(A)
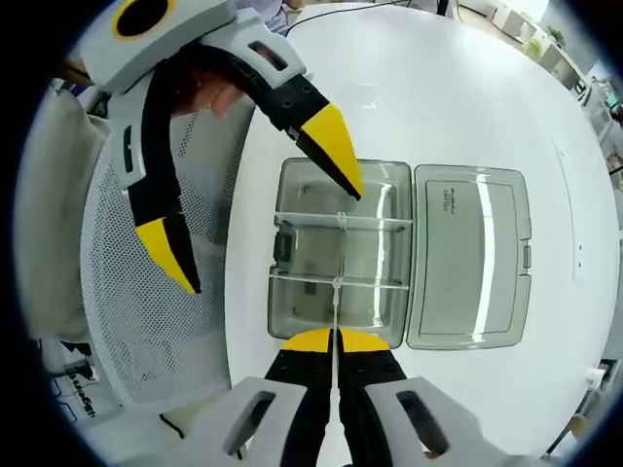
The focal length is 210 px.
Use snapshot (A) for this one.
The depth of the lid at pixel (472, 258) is 0.149 metres.
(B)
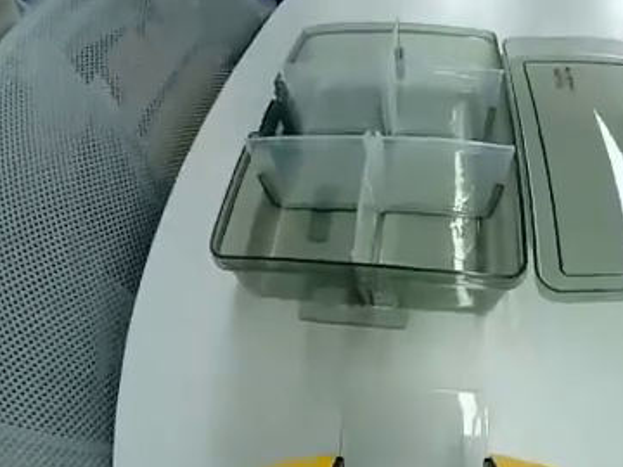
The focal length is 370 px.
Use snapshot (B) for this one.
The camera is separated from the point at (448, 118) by 0.185 metres.
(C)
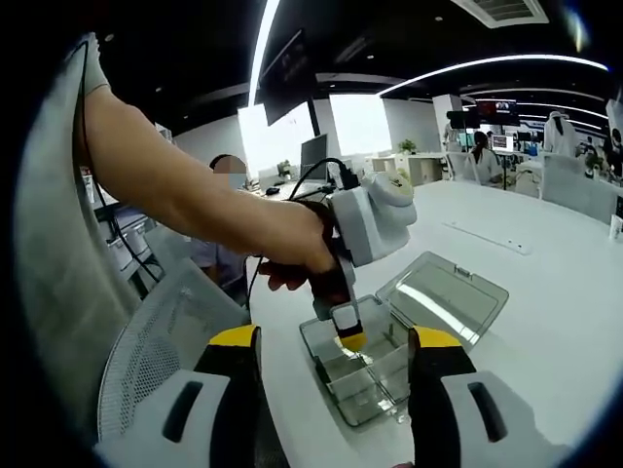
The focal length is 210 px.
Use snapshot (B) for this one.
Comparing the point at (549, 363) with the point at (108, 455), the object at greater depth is the point at (108, 455).
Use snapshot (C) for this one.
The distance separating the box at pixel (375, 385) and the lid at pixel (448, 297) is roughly 0.149 metres.
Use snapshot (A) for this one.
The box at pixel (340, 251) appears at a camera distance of 0.208 metres.
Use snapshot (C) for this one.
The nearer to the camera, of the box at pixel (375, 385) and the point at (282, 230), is the point at (282, 230).
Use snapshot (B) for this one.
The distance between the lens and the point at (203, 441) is 0.147 metres.
